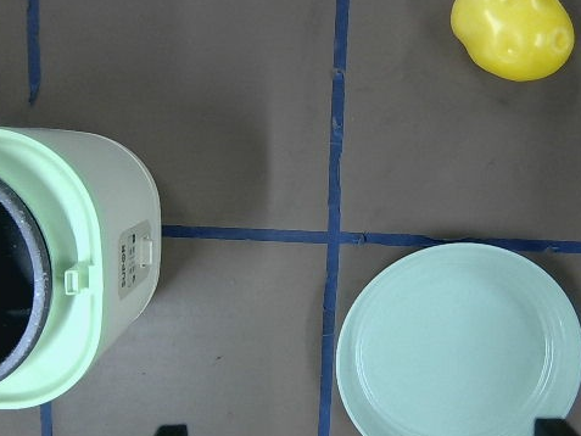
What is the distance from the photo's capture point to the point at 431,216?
0.454 m

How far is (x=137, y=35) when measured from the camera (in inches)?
17.70

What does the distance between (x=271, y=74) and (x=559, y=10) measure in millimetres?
214

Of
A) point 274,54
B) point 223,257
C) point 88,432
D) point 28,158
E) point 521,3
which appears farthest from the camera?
point 88,432

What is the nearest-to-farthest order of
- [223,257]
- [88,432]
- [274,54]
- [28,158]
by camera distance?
[28,158]
[274,54]
[223,257]
[88,432]

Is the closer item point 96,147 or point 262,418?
point 96,147

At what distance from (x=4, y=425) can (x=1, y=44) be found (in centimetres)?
32.8

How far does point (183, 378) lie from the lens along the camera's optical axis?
492 millimetres

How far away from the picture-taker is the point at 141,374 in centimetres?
49.5

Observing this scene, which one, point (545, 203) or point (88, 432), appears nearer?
point (545, 203)

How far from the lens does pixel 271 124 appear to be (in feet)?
1.484

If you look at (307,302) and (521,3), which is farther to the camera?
(307,302)

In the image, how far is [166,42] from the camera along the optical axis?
0.449 m

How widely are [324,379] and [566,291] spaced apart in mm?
217

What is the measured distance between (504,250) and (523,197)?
4.8cm

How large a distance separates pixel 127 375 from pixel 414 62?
0.357 m

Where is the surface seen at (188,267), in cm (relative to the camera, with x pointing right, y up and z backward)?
(-8.5, -4.1, -47.6)

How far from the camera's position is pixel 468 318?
45.9 cm

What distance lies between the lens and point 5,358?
0.313 m

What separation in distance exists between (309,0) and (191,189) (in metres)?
0.175

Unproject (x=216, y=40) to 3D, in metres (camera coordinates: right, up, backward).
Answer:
(-0.058, 0.138, -0.445)

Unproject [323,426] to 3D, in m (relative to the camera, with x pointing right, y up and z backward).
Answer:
(0.029, -0.183, -0.491)

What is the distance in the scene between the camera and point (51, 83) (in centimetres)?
46.1
